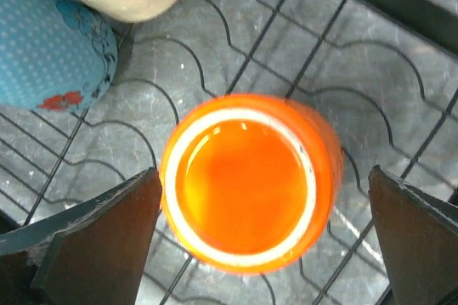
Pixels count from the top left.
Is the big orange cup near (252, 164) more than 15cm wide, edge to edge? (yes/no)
no
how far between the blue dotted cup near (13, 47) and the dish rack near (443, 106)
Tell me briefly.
25.1cm or so.
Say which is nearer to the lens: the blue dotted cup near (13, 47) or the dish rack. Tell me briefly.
The blue dotted cup, I think.
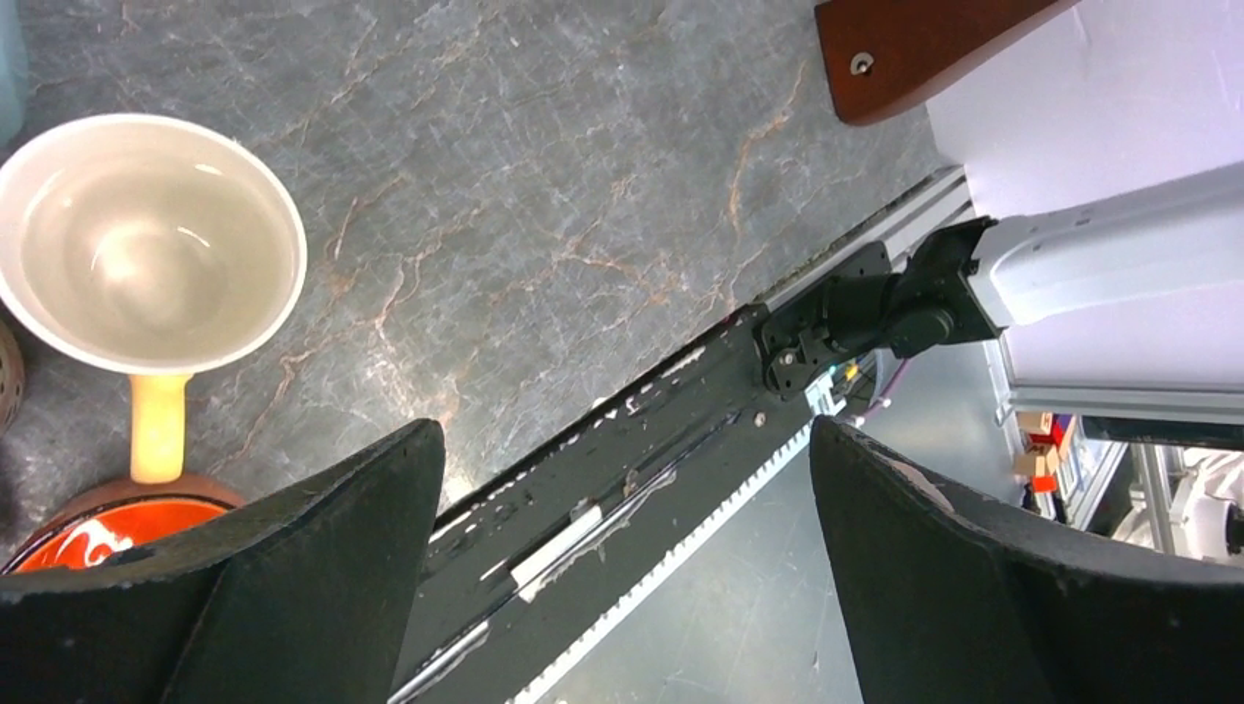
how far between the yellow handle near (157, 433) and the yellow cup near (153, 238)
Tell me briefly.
11.3cm or so.
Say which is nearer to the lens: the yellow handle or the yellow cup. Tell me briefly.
The yellow handle, I think.
